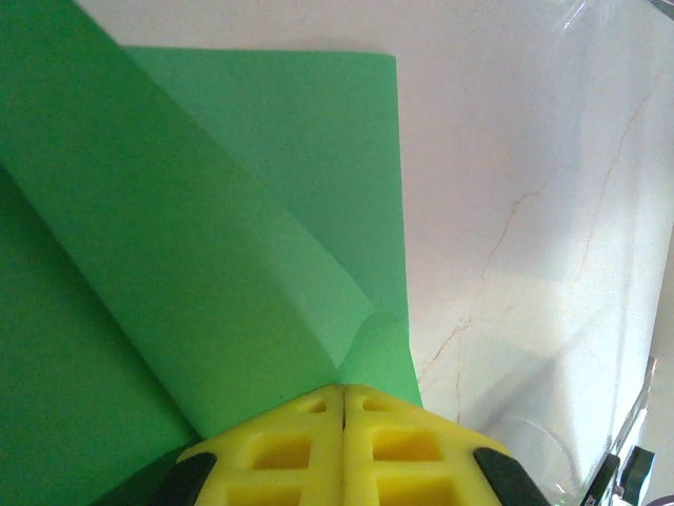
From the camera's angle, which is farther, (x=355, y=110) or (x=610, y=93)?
(x=610, y=93)

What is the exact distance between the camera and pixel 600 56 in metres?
0.183

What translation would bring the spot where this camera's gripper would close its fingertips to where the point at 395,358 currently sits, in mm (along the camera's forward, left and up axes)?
(16, -14, 7)

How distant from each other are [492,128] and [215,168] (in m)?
0.093

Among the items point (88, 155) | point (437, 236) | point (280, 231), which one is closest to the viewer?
point (88, 155)

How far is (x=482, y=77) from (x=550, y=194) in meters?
0.074

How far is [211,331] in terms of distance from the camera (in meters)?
0.067

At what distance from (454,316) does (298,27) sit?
0.304 ft

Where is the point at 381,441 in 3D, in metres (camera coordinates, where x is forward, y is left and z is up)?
(0.071, -0.008, -0.033)

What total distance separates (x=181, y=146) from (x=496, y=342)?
0.445 ft

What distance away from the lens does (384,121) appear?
90 millimetres

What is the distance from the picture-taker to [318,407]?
8.1 centimetres

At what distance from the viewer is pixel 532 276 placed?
0.169m

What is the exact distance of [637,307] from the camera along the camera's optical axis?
0.371m

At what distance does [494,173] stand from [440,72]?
4.2 centimetres

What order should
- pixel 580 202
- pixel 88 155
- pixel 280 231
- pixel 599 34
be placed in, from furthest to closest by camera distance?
pixel 580 202, pixel 599 34, pixel 280 231, pixel 88 155

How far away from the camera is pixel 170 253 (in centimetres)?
6.0

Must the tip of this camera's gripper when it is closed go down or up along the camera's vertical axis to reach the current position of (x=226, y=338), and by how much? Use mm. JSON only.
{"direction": "up", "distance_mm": 20}

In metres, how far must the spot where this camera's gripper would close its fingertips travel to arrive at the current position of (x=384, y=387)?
0.018

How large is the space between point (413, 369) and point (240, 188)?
0.248ft

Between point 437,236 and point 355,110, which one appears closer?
point 355,110

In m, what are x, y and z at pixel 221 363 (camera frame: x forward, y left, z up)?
(0.069, 0.019, -0.019)

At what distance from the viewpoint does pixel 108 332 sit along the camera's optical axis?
0.056m

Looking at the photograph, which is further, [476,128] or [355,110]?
[476,128]

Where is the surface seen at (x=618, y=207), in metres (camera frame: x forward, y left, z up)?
(0.255, -0.175, 0.028)

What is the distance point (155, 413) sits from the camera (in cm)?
6.3

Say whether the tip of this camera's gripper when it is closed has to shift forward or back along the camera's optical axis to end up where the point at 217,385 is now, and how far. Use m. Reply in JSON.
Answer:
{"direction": "back", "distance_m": 0.024}
